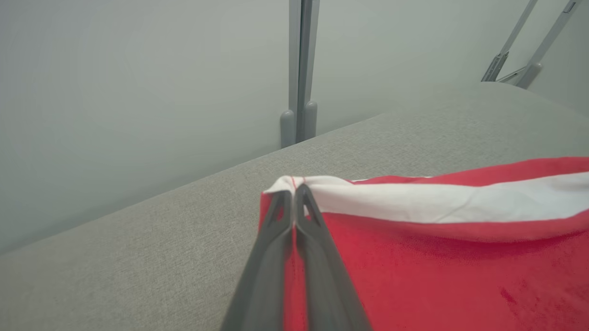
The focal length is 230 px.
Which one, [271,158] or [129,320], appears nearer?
[129,320]

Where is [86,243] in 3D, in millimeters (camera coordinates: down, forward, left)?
(71, 207, 190)

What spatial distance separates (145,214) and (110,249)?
0.143 feet

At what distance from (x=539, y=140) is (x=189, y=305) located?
0.541 metres

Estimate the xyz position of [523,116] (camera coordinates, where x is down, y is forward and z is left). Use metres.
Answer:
(-0.094, 0.429, -0.440)

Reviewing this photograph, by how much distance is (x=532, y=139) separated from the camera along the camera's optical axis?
1.194 feet

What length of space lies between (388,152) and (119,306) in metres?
0.323

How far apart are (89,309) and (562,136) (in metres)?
0.682

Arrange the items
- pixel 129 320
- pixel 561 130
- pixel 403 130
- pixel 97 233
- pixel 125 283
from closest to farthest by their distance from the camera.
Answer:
pixel 129 320, pixel 125 283, pixel 97 233, pixel 403 130, pixel 561 130

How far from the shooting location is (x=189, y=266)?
191 mm

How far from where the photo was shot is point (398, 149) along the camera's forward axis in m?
0.323

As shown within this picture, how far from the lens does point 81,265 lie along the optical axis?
0.622 feet

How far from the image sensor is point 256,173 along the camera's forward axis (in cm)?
28.1

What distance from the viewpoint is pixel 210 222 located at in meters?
0.225

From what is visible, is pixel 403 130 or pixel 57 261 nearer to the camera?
pixel 57 261

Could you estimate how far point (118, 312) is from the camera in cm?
16.3

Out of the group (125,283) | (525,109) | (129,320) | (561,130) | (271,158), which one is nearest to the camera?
(129,320)

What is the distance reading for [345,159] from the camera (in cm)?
30.1

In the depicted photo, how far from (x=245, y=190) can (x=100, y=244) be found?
140 mm

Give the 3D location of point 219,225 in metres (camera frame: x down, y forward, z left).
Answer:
(0.057, 0.223, 0.071)

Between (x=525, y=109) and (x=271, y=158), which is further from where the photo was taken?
(x=525, y=109)

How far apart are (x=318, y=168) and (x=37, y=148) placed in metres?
0.358

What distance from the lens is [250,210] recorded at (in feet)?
0.777
